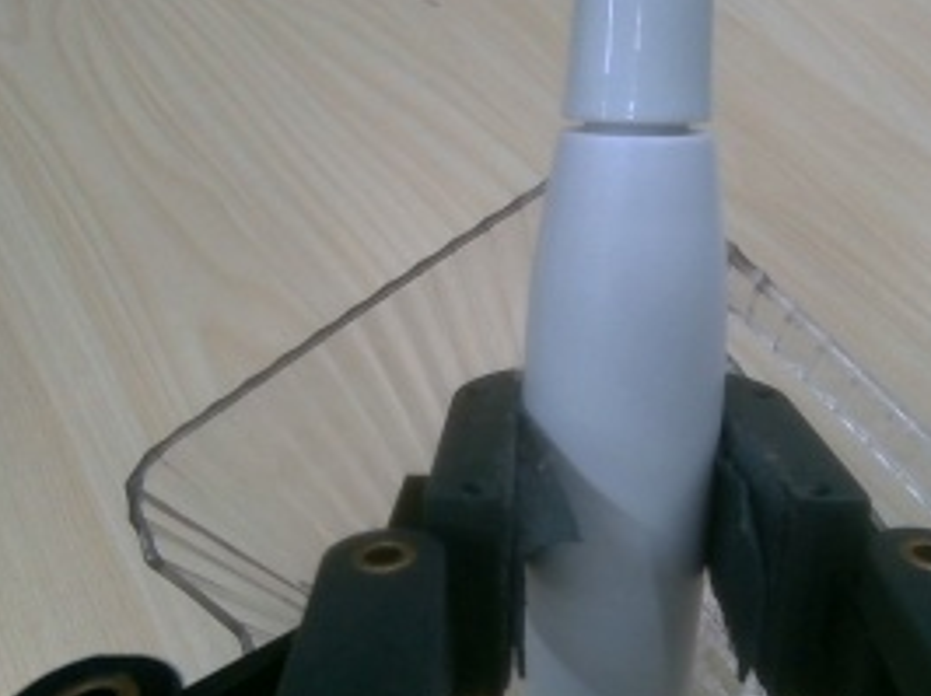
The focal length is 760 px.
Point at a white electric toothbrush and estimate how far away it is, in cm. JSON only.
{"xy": [621, 382], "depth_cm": 7.5}
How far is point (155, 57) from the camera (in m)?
0.32
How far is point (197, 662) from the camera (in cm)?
19.8
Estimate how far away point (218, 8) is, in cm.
33.7
